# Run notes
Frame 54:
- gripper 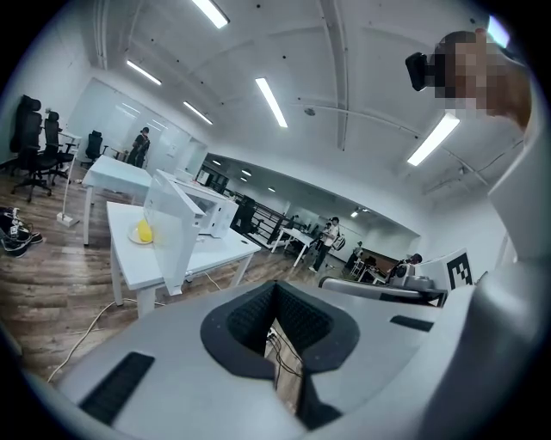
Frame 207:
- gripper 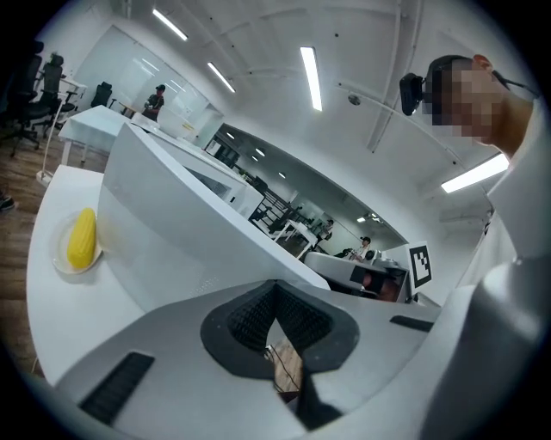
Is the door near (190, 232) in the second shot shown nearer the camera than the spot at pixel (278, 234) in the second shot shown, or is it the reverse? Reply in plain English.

Looking at the door near (190, 232) in the second shot shown and the spot at pixel (278, 234) in the second shot shown, what sits nearer the lens is the door near (190, 232) in the second shot shown.

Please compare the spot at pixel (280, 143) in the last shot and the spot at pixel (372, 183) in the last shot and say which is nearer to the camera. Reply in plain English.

Out of the spot at pixel (280, 143) in the last shot and the spot at pixel (372, 183) in the last shot, closest to the camera is the spot at pixel (372, 183) in the last shot.

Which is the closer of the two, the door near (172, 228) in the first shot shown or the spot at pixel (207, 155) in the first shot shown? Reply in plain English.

Of the door near (172, 228) in the first shot shown and the spot at pixel (207, 155) in the first shot shown, nearest the camera position is the door near (172, 228) in the first shot shown.

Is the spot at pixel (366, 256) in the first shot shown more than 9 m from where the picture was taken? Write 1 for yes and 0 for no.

0

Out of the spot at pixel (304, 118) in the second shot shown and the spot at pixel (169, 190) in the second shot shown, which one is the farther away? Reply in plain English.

Of the spot at pixel (304, 118) in the second shot shown and the spot at pixel (169, 190) in the second shot shown, the one farther from the camera is the spot at pixel (304, 118) in the second shot shown.

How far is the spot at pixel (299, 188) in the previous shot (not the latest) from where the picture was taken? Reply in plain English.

The camera sees the spot at pixel (299, 188) in the previous shot (not the latest) at a depth of 5.17 m.

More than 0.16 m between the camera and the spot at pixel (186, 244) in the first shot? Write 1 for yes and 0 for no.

1

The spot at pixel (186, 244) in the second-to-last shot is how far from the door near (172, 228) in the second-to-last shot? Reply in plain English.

The segment joining the door near (172, 228) in the second-to-last shot and the spot at pixel (186, 244) in the second-to-last shot has a length of 0.10 m.

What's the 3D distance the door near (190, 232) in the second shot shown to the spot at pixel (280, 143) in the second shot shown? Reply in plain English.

The segment joining the door near (190, 232) in the second shot shown and the spot at pixel (280, 143) in the second shot shown has a length of 4.08 m.

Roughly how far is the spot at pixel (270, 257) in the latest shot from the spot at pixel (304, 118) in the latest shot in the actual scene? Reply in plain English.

From the spot at pixel (270, 257) in the latest shot to the spot at pixel (304, 118) in the latest shot it is 4.26 m.

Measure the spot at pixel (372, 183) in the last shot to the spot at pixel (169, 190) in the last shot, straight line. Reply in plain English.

The spot at pixel (372, 183) in the last shot and the spot at pixel (169, 190) in the last shot sit about 3.63 m from each other.

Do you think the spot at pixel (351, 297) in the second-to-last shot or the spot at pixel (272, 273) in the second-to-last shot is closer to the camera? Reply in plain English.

Of the spot at pixel (351, 297) in the second-to-last shot and the spot at pixel (272, 273) in the second-to-last shot, nearest the camera position is the spot at pixel (351, 297) in the second-to-last shot.

